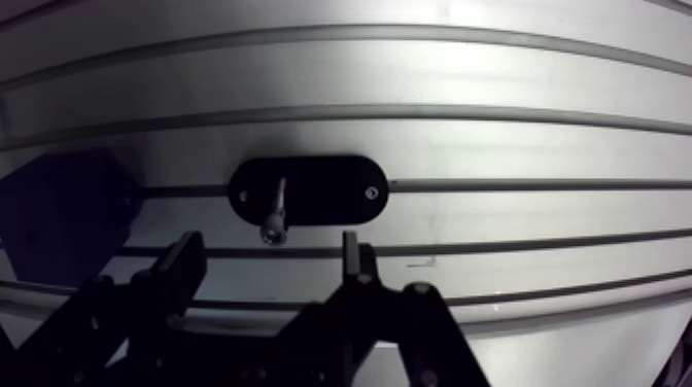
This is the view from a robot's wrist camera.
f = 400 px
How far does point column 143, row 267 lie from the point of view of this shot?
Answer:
Roughly 29.1 centimeters
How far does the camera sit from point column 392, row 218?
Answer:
Roughly 26.9 centimeters
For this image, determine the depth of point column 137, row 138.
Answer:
Roughly 24.6 centimeters
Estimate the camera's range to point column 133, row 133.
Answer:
Roughly 24.5 centimeters
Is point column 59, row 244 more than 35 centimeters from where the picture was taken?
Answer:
No
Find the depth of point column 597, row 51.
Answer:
Roughly 21.9 centimeters
